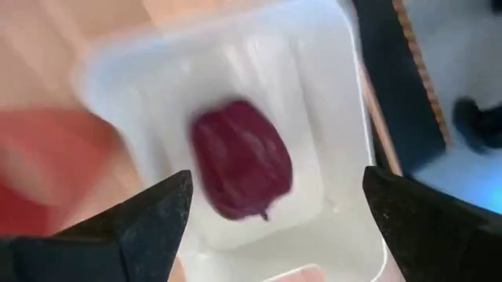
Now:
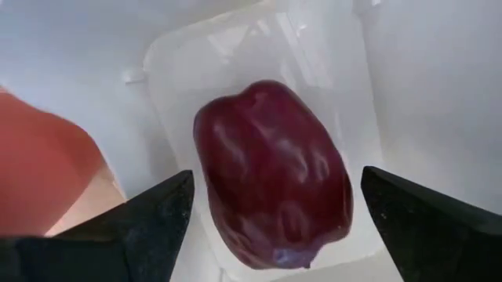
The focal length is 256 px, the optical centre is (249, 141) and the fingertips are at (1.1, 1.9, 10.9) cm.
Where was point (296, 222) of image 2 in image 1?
[258, 184]
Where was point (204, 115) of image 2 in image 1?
[200, 120]
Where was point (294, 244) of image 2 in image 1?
[257, 198]
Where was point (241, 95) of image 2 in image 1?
[223, 108]
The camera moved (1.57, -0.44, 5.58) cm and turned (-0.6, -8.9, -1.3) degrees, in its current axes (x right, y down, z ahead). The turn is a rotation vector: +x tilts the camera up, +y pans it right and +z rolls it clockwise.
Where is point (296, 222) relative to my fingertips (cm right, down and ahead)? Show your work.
Match in image 1: (258, 184)
Lens distortion: small
With the camera's turn undone = (258, 184) rotated by (0.6, 8.9, 1.3) degrees = (297, 183)
Parallax in y = 183 - 222 = -39 px
Pixels from centre = 183 - 141 = 42 px
Depth = (focal length * move down - pixels from centre * move ahead) / parallax = (256 * (-0.44) - 42 * 5.58) / (-39) = (-112.64 - 234.36) / (-39) = -347 / (-39) = 8.9 cm
Right of the camera = (x - centre x) * depth / focal length = (296 - 249) * 8.9 / 256 = 1.6 cm
Down from the camera = (y - centre y) * depth / focal length = (222 - 141) * 8.9 / 256 = 2.8 cm
Offset = (right, down, depth) - fingertips = (1.6, 2.8, 8.9) - (1.1, 1.9, 10.9) = (0.5, 0.9, -2.0) cm
Would closing now pinch that exact spot? yes
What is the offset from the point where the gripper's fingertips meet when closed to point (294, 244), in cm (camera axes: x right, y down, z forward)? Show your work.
Match in image 1: (257, 198)
Lens distortion: small
With the camera's turn undone = (257, 198) rotated by (0.6, 8.9, 1.3) degrees = (296, 197)
Parallax in y = 197 - 244 = -47 px
Pixels from centre = 197 - 141 = 56 px
Depth = (focal length * move down - pixels from centre * move ahead) / parallax = (256 * (-0.44) - 56 * 5.58) / (-47) = (-112.64 - 312.48) / (-47) = -425.12 / (-47) = 9.0 cm
Right of the camera = (x - centre x) * depth / focal length = (294 - 249) * 9.0 / 256 = 1.6 cm
Down from the camera = (y - centre y) * depth / focal length = (244 - 141) * 9.0 / 256 = 3.6 cm
Offset = (right, down, depth) - fingertips = (1.6, 3.6, 9.0) - (1.1, 1.9, 10.9) = (0.5, 1.7, -1.9) cm
Would closing now pinch that exact spot? maybe
